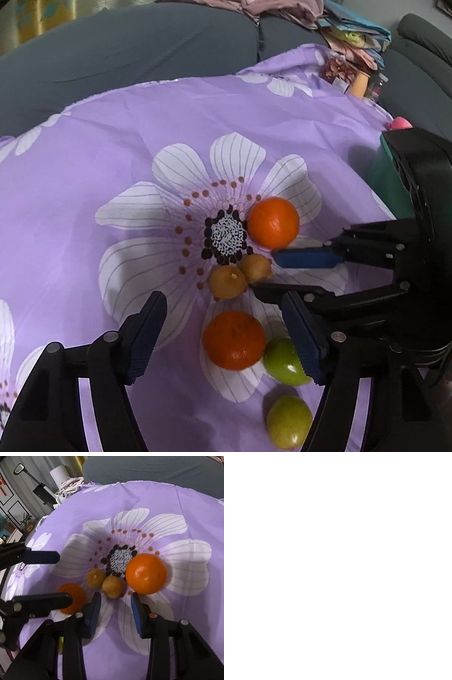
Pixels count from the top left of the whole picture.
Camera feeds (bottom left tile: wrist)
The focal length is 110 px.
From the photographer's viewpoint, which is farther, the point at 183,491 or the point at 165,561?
the point at 183,491

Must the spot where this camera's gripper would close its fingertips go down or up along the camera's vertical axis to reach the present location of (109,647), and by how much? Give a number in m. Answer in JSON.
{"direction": "down", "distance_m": 0.055}

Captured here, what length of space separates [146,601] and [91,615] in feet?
0.226

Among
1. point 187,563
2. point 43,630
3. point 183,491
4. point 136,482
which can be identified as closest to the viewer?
point 43,630

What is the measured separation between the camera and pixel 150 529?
132 millimetres

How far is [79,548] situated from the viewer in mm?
166

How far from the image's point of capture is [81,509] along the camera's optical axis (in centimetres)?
27.5

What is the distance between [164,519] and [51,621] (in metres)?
0.193

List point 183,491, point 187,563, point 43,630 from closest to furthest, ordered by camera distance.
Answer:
point 43,630, point 187,563, point 183,491

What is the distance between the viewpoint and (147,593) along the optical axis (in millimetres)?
105

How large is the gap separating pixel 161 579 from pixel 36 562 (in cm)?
15.3

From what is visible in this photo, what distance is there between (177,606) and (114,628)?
77 millimetres

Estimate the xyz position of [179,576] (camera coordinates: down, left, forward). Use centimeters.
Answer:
(1.0, -8.0, 10.6)

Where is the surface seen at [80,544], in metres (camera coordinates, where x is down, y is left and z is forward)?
(-0.039, 0.053, 0.166)

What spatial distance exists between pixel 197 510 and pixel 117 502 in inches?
7.74

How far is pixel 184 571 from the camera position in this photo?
4.09 inches

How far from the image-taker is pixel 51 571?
0.146 m

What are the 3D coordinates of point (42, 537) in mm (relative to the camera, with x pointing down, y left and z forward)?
(-99, 225, 278)

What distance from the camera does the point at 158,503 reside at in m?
0.188

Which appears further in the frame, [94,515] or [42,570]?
[94,515]

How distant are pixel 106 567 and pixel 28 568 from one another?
0.229 metres

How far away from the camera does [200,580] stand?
0.092 m

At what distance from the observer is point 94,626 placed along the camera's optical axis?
0.238ft

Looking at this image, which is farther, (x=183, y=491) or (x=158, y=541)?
(x=183, y=491)

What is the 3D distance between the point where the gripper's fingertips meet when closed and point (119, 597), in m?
0.002

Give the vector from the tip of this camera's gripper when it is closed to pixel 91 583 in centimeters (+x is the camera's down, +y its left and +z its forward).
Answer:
(-1.8, 3.4, 0.4)

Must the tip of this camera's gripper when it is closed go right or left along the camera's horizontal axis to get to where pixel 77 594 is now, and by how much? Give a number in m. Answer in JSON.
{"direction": "left", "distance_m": 0.048}
